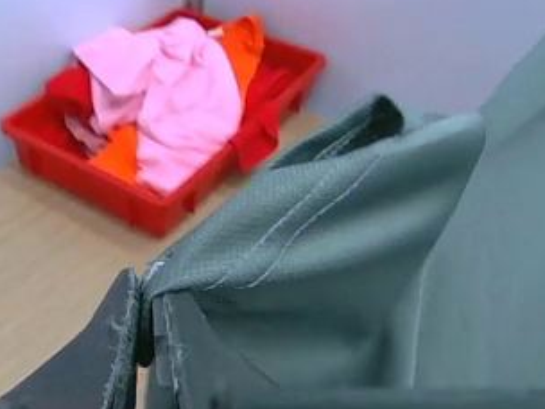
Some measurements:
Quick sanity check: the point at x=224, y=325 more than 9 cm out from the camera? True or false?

True.

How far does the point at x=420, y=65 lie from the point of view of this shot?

The distance between the camera and the point at x=420, y=65 comes out to 103.8 cm.

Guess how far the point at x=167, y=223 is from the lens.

Judging by eye, the point at x=167, y=223 is 87.8 cm from the camera.

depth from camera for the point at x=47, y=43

Looking through the camera, the point at x=47, y=43 is about 98.2 cm away.

